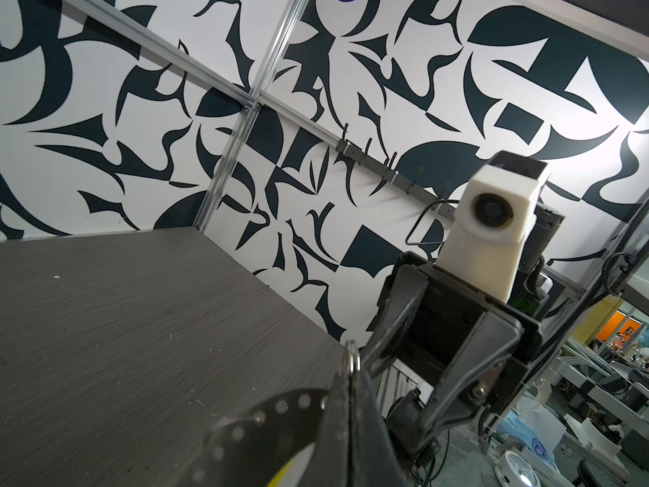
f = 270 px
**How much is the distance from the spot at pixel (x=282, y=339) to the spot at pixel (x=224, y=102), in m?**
The vector from the spot at pixel (x=282, y=339) to the spot at pixel (x=224, y=102) has a length of 0.628 m.

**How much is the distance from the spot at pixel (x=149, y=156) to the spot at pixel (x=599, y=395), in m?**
The vector from the spot at pixel (x=149, y=156) to the spot at pixel (x=599, y=395) has a length of 1.187 m.

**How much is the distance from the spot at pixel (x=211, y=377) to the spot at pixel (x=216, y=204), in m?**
The vector from the spot at pixel (x=211, y=377) to the spot at pixel (x=216, y=204) has a length of 0.586 m.

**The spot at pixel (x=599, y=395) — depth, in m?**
The camera is separated from the spot at pixel (x=599, y=395) by 0.578 m.

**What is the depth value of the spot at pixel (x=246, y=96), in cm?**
The depth of the spot at pixel (x=246, y=96) is 80.3 cm.

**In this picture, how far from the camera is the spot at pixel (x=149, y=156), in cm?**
The camera sees the spot at pixel (x=149, y=156) at a depth of 70.3 cm.

